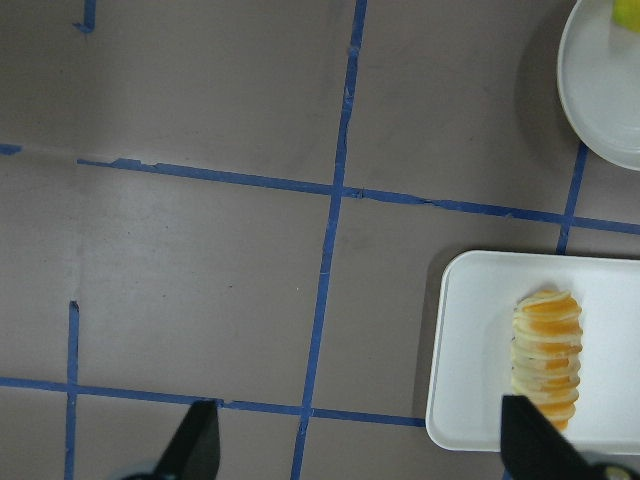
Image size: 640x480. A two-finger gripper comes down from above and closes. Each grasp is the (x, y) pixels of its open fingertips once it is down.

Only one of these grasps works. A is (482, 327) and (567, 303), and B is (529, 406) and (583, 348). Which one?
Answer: B

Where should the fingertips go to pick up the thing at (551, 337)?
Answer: [[500, 358], [582, 353]]

